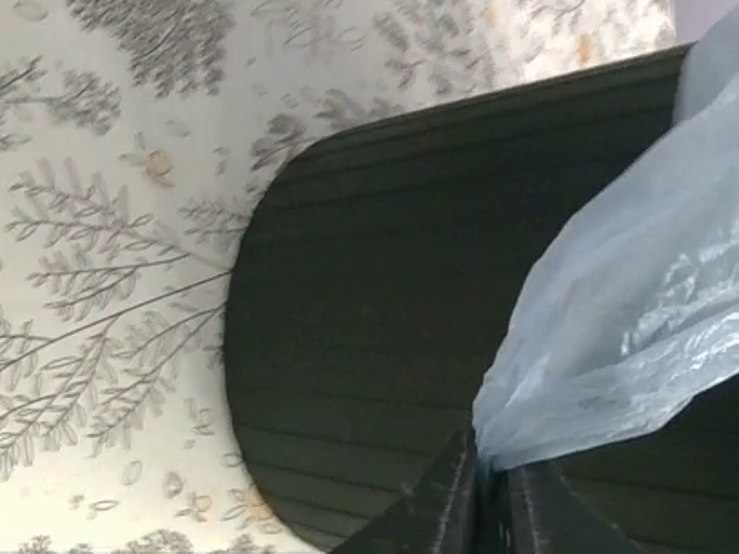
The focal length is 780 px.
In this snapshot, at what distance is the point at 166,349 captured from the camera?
0.259m

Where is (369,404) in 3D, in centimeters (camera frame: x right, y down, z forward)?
(0.1, 3.8, 23.3)

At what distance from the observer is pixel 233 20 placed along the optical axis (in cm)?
28.7

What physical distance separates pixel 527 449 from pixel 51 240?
161 millimetres

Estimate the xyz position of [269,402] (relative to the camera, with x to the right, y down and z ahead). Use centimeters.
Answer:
(-3.2, 4.1, 26.2)

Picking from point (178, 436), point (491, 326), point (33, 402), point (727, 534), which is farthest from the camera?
point (178, 436)

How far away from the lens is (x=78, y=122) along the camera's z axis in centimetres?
24.1

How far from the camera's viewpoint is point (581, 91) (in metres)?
0.218

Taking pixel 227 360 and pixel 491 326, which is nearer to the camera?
pixel 491 326

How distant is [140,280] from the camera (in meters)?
0.254

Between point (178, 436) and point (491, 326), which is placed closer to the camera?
point (491, 326)

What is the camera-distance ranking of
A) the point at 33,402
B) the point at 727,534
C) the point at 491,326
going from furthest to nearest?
the point at 33,402
the point at 491,326
the point at 727,534

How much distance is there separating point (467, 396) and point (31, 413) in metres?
0.118

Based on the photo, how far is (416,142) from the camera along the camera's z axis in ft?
0.828

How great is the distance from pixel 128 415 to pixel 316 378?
57mm

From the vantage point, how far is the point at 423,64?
1.234ft

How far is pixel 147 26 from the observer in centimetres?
26.0

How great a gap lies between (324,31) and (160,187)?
104 mm

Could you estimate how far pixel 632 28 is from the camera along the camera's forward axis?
60.1cm

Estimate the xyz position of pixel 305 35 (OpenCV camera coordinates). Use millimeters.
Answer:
(-22, -92, 314)

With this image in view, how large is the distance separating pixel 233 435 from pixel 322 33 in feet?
0.520

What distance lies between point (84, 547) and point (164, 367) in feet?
0.187

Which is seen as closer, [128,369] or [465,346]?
[465,346]
